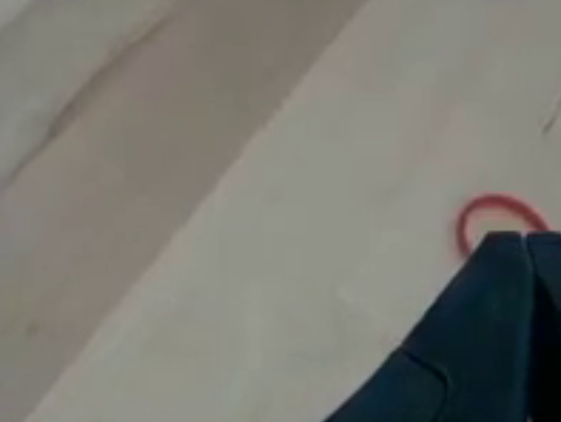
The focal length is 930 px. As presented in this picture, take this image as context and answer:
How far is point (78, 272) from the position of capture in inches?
10.41

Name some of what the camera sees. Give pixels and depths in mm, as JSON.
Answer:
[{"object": "tabletop", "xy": [203, 135], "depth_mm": 282}]

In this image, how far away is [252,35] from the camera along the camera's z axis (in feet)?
0.97

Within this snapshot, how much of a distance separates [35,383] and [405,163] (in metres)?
0.12

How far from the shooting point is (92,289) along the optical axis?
263 mm

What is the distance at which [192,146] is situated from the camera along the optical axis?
0.28 m

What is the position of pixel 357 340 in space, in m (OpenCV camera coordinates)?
(0.022, 0.036, 0.261)

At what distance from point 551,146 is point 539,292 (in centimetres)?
21.1

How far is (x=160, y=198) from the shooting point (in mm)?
274

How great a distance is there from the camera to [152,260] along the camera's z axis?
0.27 meters

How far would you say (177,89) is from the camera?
28.8 cm

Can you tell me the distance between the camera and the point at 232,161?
0.28 metres

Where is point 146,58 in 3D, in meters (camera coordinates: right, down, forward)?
(-0.041, -0.048, 0.291)

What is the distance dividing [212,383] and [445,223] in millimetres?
81

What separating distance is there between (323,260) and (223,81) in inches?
2.57

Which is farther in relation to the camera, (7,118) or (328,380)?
(7,118)
